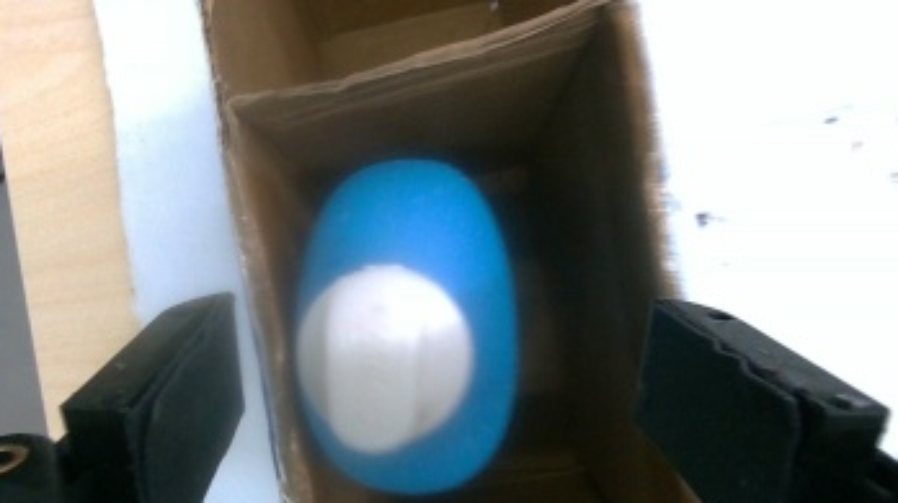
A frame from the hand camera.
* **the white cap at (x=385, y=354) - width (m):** 0.031
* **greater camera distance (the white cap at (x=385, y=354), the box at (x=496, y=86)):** box
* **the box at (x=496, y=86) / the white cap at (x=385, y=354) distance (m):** 0.100
